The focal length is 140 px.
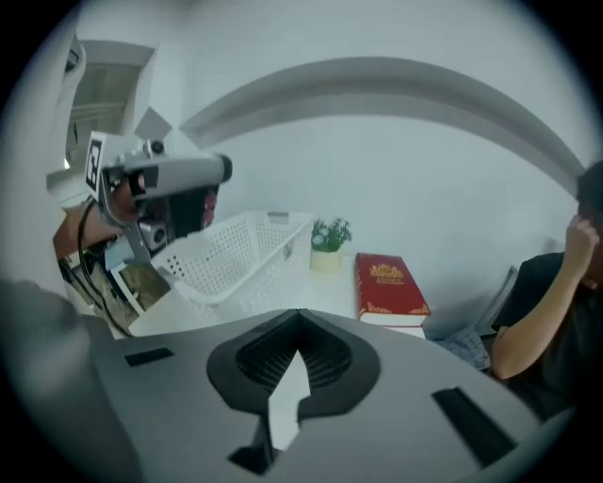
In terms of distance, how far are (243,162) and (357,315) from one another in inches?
34.94

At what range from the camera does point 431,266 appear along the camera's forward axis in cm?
58.3

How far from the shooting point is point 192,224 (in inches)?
5.77

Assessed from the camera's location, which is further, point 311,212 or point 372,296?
point 311,212

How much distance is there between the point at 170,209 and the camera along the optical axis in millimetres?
116

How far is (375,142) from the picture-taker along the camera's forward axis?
48.3cm

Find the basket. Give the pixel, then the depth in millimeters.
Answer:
[235,260], 462 millimeters

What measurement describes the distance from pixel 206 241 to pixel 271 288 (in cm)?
25.7

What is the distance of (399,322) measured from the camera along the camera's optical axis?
273 millimetres

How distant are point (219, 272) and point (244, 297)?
29.1 centimetres

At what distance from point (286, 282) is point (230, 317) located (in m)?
0.163

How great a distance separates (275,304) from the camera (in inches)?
10.46

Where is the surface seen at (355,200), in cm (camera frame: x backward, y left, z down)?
(-61.1, -24.6, -17.0)

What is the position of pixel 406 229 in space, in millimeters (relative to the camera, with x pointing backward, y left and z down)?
(-573, -490, -38)

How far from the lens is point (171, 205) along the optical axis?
0.369 feet

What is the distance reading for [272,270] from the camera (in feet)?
0.780

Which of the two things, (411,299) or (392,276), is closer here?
(411,299)

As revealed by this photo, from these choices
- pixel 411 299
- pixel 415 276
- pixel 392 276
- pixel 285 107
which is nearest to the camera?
pixel 411 299
